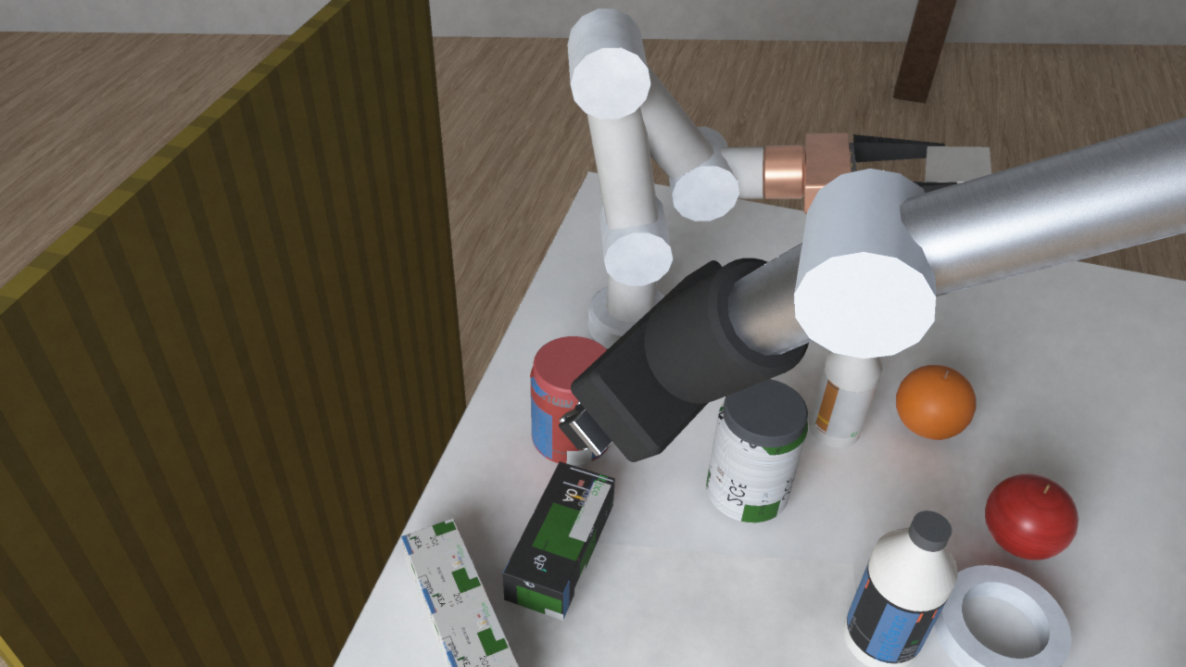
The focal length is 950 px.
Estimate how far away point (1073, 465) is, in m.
1.017
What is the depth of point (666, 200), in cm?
135.0
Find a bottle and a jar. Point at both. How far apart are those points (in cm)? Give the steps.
Bottle: pixel (902, 593), depth ~ 76.2 cm
Jar: pixel (757, 451), depth ~ 87.4 cm
Gap across the image ~ 13.8 cm
Depth gap = 87.4 - 76.2 = 11.2 cm
Distance = sqrt(gap across the image**2 + depth gap**2) = sqrt(13.8**2 + 11.2**2) = 17.8 cm
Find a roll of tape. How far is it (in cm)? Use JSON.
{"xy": [1015, 595], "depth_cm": 88.3}
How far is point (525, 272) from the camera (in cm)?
223.2
